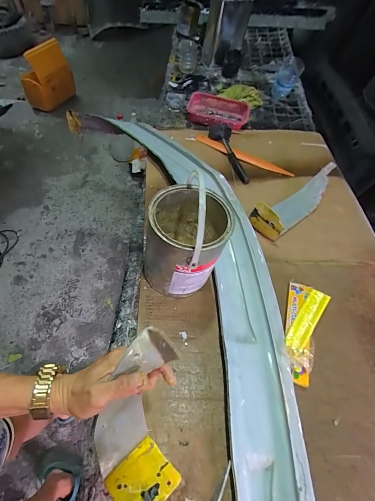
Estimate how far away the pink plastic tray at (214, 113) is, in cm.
101.9
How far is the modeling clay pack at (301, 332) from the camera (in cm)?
55.9
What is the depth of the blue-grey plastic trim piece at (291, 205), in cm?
74.6
